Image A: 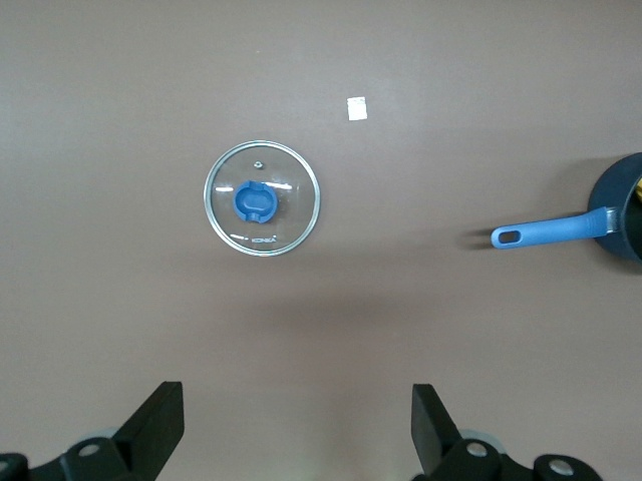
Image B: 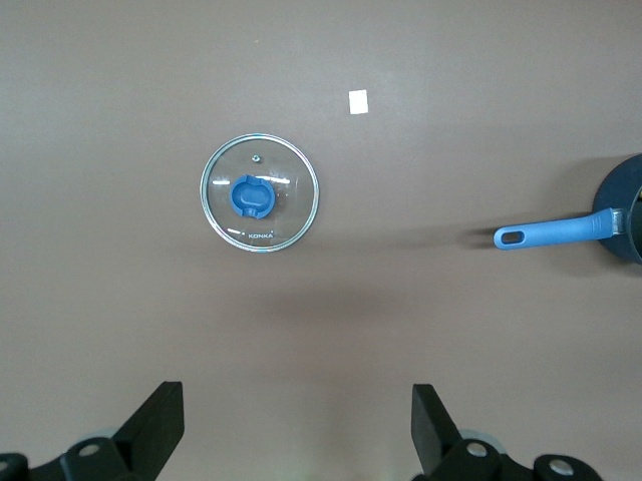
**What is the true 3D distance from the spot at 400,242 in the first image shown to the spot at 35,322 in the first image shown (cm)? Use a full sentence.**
The distance from the spot at 400,242 in the first image shown to the spot at 35,322 in the first image shown is 60.7 centimetres.

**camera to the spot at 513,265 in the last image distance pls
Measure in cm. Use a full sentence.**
The spot at 513,265 in the last image lies at roughly 58.1 centimetres from the camera.

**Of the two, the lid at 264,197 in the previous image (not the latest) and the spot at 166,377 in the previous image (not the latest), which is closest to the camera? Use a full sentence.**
Of the two, the lid at 264,197 in the previous image (not the latest) and the spot at 166,377 in the previous image (not the latest), the one nearest the camera is the lid at 264,197 in the previous image (not the latest).

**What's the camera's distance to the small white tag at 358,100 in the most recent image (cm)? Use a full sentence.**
Along the camera's viewing axis, the small white tag at 358,100 in the most recent image is 53.3 centimetres out.

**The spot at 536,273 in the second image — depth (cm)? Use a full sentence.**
From where the picture was taken, the spot at 536,273 in the second image is about 58.0 centimetres away.

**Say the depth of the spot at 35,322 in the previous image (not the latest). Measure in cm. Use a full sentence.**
Relative to the camera, the spot at 35,322 in the previous image (not the latest) sits at a depth of 63.4 centimetres.

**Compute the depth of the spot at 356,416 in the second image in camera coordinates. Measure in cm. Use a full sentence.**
In camera coordinates, the spot at 356,416 in the second image has a depth of 63.6 centimetres.

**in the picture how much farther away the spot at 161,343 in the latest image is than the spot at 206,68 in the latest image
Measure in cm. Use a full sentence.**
The spot at 161,343 in the latest image is farther from the camera than the spot at 206,68 in the latest image by 9.2 centimetres.

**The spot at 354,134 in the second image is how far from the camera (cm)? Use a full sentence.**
The spot at 354,134 in the second image is at a depth of 54.4 centimetres.

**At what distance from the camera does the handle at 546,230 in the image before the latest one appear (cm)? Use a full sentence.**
The camera depth at the handle at 546,230 in the image before the latest one is 49.9 centimetres.

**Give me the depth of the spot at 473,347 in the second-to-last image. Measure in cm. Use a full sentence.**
The spot at 473,347 in the second-to-last image appears at a camera distance of 61.2 centimetres.

